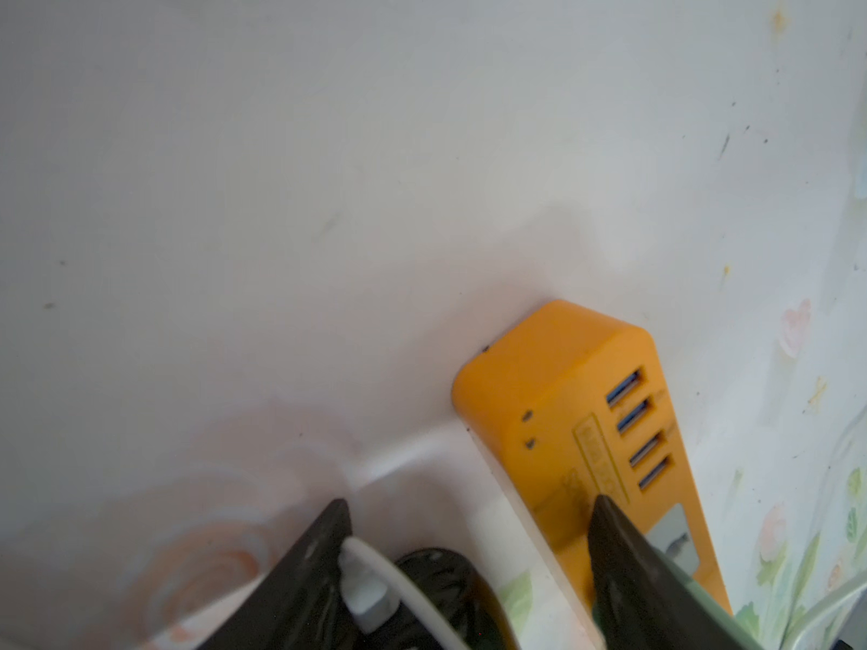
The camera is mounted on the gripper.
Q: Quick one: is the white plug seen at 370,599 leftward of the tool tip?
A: yes
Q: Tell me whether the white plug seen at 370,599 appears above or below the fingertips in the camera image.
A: below
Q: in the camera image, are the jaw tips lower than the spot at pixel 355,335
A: yes
